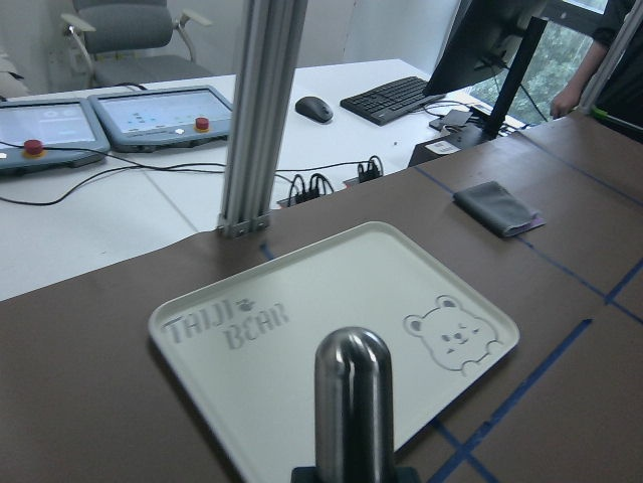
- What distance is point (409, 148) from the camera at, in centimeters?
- Around 126.1 cm.
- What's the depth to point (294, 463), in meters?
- Around 0.408 m.
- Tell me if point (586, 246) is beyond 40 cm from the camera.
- Yes.
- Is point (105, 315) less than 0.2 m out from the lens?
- No.
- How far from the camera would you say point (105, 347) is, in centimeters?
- Around 46.2 cm.
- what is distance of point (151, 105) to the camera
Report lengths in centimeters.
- Around 108.0 cm.
